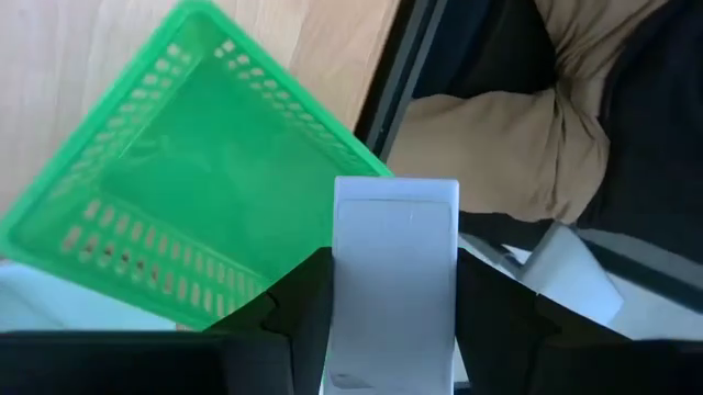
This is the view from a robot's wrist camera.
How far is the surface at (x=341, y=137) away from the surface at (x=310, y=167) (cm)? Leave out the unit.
5.2
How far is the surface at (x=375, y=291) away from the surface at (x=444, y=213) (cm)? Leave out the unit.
2.7
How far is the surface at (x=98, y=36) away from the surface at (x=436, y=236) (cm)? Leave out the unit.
17.2
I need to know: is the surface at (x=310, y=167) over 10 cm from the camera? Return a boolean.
true
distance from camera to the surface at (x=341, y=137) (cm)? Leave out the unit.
17.7
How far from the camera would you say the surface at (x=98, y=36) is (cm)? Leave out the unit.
15.8
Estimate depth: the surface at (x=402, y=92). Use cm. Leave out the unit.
23.1
